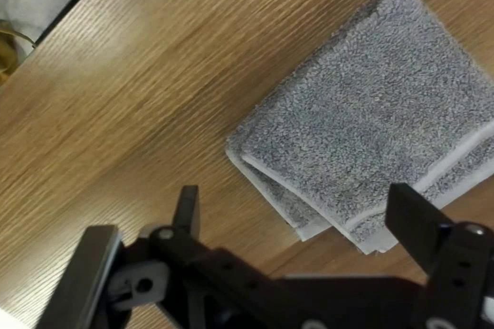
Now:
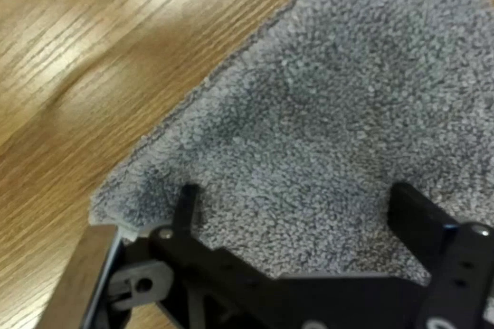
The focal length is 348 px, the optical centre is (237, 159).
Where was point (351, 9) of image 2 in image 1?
[375, 37]
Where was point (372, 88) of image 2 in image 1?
[383, 75]
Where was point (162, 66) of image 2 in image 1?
[265, 66]
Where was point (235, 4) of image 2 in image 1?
[309, 30]
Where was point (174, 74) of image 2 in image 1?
[272, 70]
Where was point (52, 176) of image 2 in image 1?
[196, 132]
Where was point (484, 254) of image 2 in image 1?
on the gripper
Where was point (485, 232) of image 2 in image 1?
on the gripper
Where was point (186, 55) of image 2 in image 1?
[279, 59]
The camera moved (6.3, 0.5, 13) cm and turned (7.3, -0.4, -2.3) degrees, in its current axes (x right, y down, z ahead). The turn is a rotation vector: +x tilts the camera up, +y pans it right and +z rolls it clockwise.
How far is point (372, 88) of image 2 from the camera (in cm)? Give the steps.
Same point in image 1: (383, 75)
Lens distortion: small
Without the rotation = (383, 75) rotated by (-7.3, 0.4, 2.3) degrees = (385, 126)
Shift in y = 126 - 88 = 38 px
Pixels from centre = 126 - 159 = -33 px
Depth = (focal length × move down - pixels from centre × move ahead) / shift = (348 × 0.5 - (-33) × 13) / 38 = (174 - (-429)) / 38 = 603 / 38 = 15.9 cm
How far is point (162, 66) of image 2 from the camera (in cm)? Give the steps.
Same point in image 1: (265, 66)
Lens distortion: small
Without the rotation = (265, 66) rotated by (-7.3, 0.4, 2.3) degrees = (269, 113)
Shift in x = 269 - 162 = 107 px
Pixels from centre = 269 - 237 = 32 px
Depth = (focal length × move right - pixels from centre × move ahead) / shift = (348 × 6.3 - 32 × 13) / 107 = (2192.4 - 416) / 107 = 1776.4 / 107 = 16.6 cm
